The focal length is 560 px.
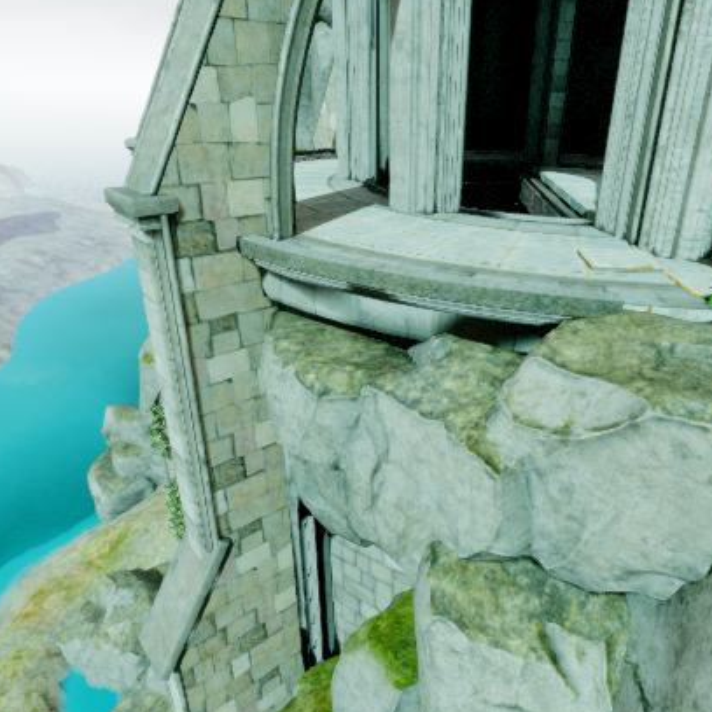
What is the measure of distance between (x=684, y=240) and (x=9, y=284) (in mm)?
54718

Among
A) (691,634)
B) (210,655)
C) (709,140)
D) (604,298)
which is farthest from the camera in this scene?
(210,655)

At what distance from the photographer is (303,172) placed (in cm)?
1298

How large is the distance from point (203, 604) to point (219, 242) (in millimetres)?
5299

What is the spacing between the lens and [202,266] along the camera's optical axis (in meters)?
6.85

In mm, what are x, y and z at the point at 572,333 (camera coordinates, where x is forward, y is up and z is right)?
(4747, 203, 1939)

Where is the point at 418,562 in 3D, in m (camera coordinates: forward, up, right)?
(5.36, -1.97, 0.63)

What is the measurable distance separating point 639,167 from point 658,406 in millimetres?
4693

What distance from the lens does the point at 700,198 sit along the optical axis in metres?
5.96

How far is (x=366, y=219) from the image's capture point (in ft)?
27.4

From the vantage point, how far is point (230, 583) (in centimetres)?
882

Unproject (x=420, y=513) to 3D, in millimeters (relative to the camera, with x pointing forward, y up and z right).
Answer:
(5179, -1452, 628)

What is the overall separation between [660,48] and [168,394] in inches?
291

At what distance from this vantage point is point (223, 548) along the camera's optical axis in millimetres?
8384

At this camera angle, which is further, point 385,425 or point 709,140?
point 709,140

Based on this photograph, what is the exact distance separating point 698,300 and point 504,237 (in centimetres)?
287

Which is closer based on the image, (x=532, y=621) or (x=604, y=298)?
(x=532, y=621)

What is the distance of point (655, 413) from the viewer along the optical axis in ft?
11.2

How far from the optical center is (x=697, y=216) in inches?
238

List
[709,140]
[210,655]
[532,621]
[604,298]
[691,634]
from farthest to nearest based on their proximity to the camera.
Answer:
[210,655] > [709,140] > [604,298] > [532,621] > [691,634]

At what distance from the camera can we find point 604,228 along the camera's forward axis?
25.0 ft

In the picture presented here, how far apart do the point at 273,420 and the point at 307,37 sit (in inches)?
175

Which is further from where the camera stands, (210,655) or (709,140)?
(210,655)
